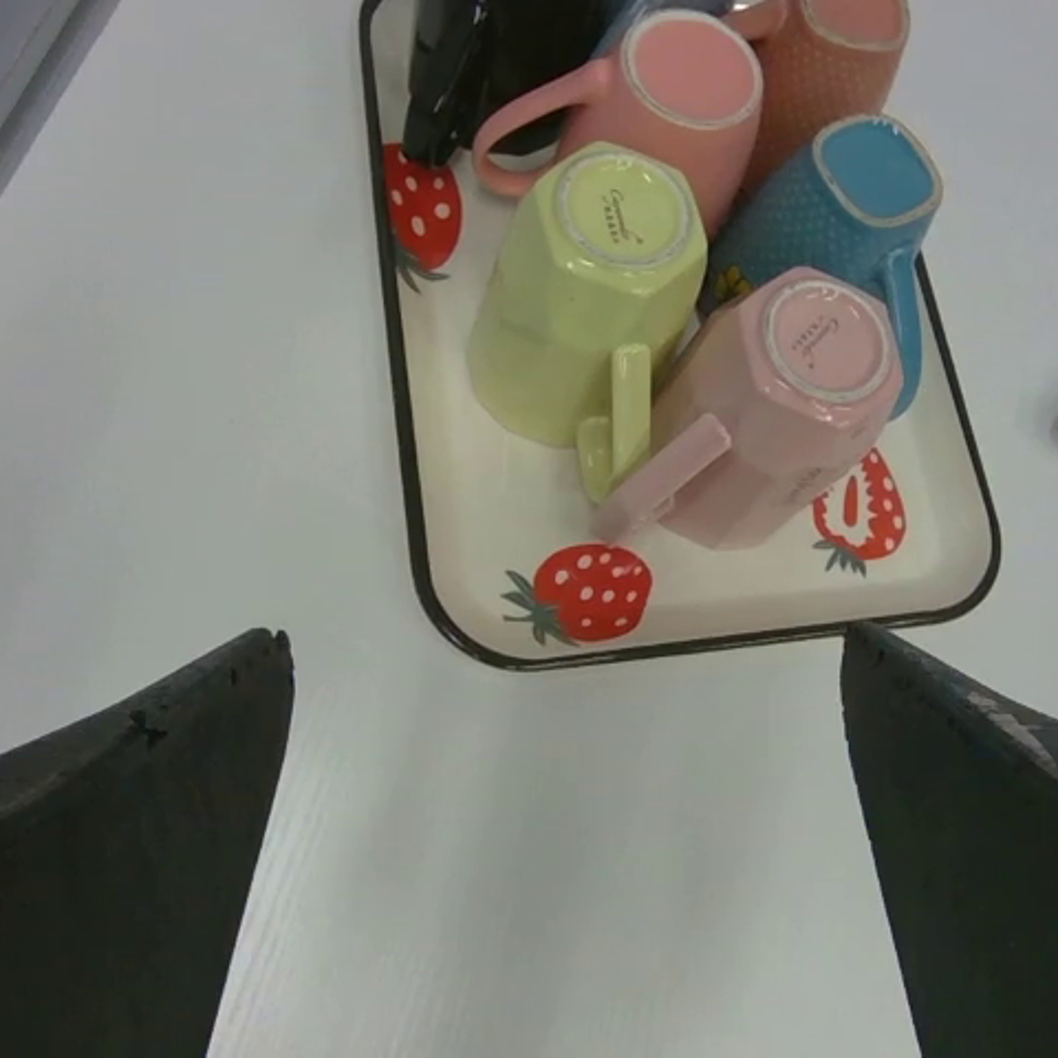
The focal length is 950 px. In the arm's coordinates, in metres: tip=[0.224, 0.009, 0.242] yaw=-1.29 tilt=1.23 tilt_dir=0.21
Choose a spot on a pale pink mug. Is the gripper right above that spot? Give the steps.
Pale pink mug: at (783, 397)
Going straight down, the gripper lands at: (452, 778)
Error right in the picture ≈ 0.098 m
Error up in the picture ≈ 0.114 m
Picture right, in the arm's axes = (cos(yaw), sin(yaw)) = (cos(-1.29), sin(-1.29)) = (0.277, -0.961)
Picture up, in the arm's axes = (-sin(yaw), cos(yaw)) = (0.961, 0.277)
Move = error right · picture right + error up · picture up = 0.098 · (0.277, -0.961) + 0.114 · (0.961, 0.277) = (0.137, -0.063) m
Goal = tip + move = (0.224, 0.009) + (0.137, -0.063) = (0.361, -0.054) m
Length of the move = √(0.137² + (-0.063)²) = 0.151 m
Lined up (within 0.02 m)? 0.151 ≥ 0.02, so no
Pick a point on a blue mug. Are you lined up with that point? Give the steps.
Blue mug: at (827, 210)
Going straight down, the gripper lands at: (452, 778)
Error right in the picture ≈ 0.126 m
Error up in the picture ≈ 0.202 m
Picture right, in the arm's axes = (cos(yaw), sin(yaw)) = (cos(-1.29), sin(-1.29)) = (0.277, -0.961)
Picture up, in the arm's axes = (-sin(yaw), cos(yaw)) = (0.961, 0.277)
Move = error right · picture right + error up · picture up = 0.126 · (0.277, -0.961) + 0.202 · (0.961, 0.277) = (0.229, -0.065) m
Goal = tip + move = (0.224, 0.009) + (0.229, -0.065) = (0.453, -0.056) m
Length of the move = √(0.229² + (-0.065)²) = 0.238 m
Lined up (within 0.02 m)? 0.238 ≥ 0.02, so no
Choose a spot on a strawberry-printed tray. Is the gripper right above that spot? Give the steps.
Strawberry-printed tray: at (728, 591)
Going straight down, the gripper lands at: (452, 778)
Error right in the picture ≈ 0.114 m
Error up in the picture ≈ 0.079 m
Picture right, in the arm's axes = (cos(yaw), sin(yaw)) = (cos(-1.29), sin(-1.29)) = (0.277, -0.961)
Picture up, in the arm's axes = (-sin(yaw), cos(yaw)) = (0.961, 0.277)
Move = error right · picture right + error up · picture up = 0.114 · (0.277, -0.961) + 0.079 · (0.961, 0.277) = (0.107, -0.088) m
Goal = tip + move = (0.224, 0.009) + (0.107, -0.088) = (0.331, -0.079) m
Length of the move = √(0.107² + (-0.088)²) = 0.139 m
Lined up (within 0.02 m)? 0.139 ≥ 0.02, so no
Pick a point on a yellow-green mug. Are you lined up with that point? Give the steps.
Yellow-green mug: at (596, 287)
Going straight down, the gripper lands at: (452, 778)
Error right in the picture ≈ 0.034 m
Error up in the picture ≈ 0.150 m
Picture right, in the arm's axes = (cos(yaw), sin(yaw)) = (cos(-1.29), sin(-1.29)) = (0.277, -0.961)
Picture up, in the arm's axes = (-sin(yaw), cos(yaw)) = (0.961, 0.277)
Move = error right · picture right + error up · picture up = 0.034 · (0.277, -0.961) + 0.150 · (0.961, 0.277) = (0.154, 0.009) m
Goal = tip + move = (0.224, 0.009) + (0.154, 0.009) = (0.378, 0.018) m
Length of the move = √(0.154² + 0.009²) = 0.154 m
Lined up (within 0.02 m)? 0.154 ≥ 0.02, so no
